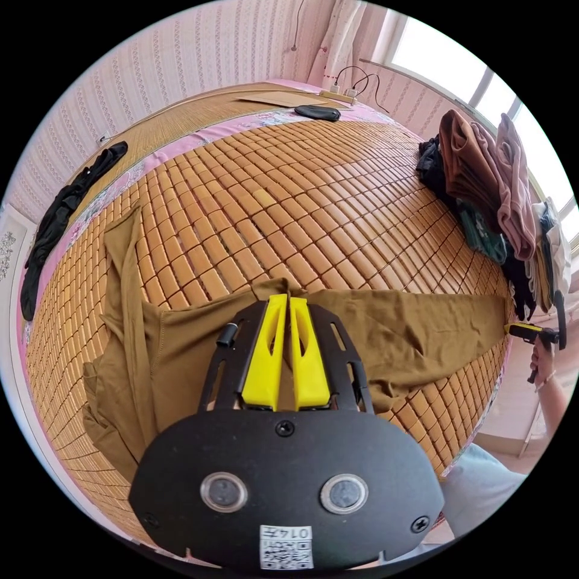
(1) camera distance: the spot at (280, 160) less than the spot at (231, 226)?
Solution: nope
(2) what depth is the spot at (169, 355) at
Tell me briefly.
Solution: Close to 6.2 inches.
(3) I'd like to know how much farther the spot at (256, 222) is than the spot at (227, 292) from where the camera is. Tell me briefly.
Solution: Depth difference is 1.2 inches.
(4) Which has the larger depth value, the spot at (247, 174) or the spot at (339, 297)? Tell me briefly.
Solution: The spot at (247, 174).
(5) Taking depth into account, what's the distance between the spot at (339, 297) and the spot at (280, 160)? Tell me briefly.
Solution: approx 10.9 inches
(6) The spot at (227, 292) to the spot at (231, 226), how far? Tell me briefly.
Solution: approx 3.7 inches
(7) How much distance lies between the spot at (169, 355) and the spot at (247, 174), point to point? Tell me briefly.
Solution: Looks like 11.8 inches.
